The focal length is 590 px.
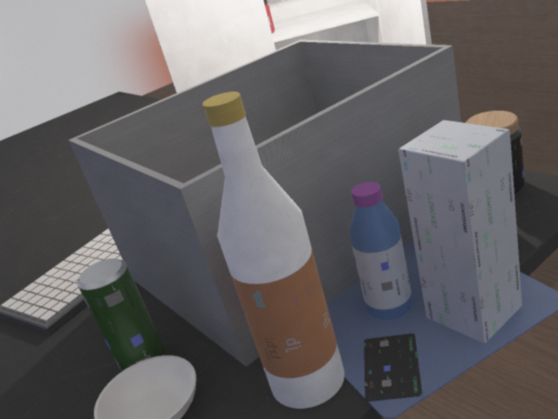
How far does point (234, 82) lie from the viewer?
89.2cm

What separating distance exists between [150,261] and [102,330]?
0.413ft

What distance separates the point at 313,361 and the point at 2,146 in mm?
1437

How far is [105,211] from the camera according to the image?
0.800m

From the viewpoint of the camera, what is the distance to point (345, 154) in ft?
2.166

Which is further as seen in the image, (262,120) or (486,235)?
(262,120)

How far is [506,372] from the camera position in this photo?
5.282 ft

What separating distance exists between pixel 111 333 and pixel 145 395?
0.247 ft

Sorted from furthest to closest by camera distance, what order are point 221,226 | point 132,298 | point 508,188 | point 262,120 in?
point 262,120
point 132,298
point 508,188
point 221,226

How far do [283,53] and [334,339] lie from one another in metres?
0.521

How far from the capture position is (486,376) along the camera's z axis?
1.615 metres

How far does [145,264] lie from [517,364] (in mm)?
1244

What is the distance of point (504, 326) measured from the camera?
0.594 metres

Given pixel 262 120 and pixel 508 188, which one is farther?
pixel 262 120

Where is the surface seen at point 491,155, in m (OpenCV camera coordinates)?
(0.185, -0.047, 0.511)

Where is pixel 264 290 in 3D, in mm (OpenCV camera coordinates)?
(-12, 68, 504)

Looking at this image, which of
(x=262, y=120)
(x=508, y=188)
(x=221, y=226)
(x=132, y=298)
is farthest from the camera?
(x=262, y=120)

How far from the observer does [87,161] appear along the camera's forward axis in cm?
75.0

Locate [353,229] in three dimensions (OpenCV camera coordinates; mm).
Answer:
(77, 20, 613)

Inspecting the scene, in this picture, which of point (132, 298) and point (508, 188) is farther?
point (132, 298)

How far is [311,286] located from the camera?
0.522 metres

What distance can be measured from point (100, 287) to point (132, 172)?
123 millimetres

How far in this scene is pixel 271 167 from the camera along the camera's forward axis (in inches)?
23.68
